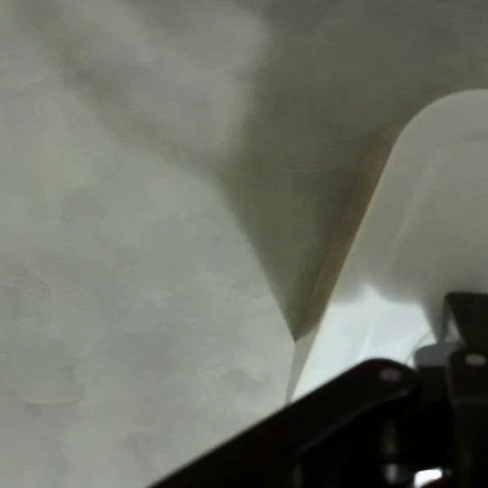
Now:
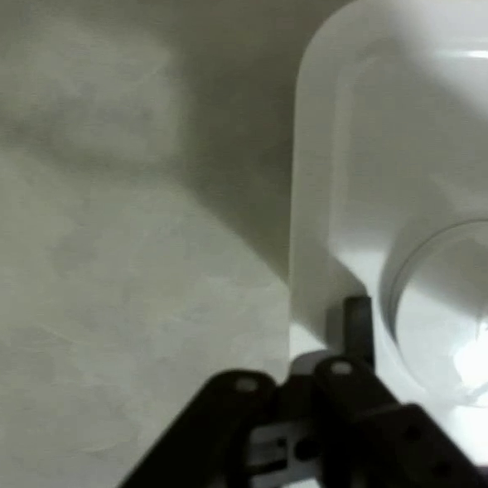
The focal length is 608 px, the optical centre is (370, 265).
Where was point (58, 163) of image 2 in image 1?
[105, 119]
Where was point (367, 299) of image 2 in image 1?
moved
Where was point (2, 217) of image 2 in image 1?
[31, 149]
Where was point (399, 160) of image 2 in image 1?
[454, 231]
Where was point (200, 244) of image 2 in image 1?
[209, 237]
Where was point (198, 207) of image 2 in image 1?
[220, 203]
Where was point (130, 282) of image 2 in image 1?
[130, 250]
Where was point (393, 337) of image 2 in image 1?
hidden
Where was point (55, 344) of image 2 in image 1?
[33, 285]
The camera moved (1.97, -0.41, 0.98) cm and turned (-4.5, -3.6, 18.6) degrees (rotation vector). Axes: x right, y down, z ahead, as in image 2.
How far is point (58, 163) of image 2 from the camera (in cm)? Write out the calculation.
Same point in image 1: (105, 119)
Lens distortion: small
Without the rotation = (105, 119) rotated by (4.5, 3.6, -18.6) degrees = (105, 159)
Shift in x = 105 - 58 = 47 px
Pixels from centre = 105 - 370 = -265 px
Depth = (focal length * move right - pixels from centre * move ahead) / shift = (608 * 1.97 - (-265) * 0.98) / 47 = (1197.76 - (-259.7)) / 47 = 1457.46 / 47 = 31.0 cm
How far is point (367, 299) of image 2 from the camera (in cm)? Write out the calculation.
Same point in image 1: it moved, so can't triangulate
Depth ~ 15.9 cm
